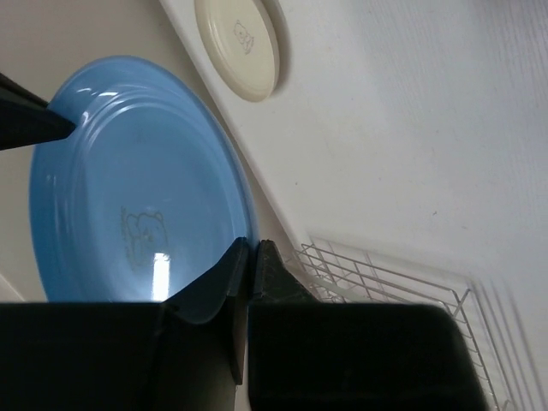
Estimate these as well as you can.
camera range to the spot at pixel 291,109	53.1cm
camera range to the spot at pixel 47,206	23.3cm
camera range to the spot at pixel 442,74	31.0cm
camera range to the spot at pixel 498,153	31.0cm
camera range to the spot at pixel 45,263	23.8cm
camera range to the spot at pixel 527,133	28.1cm
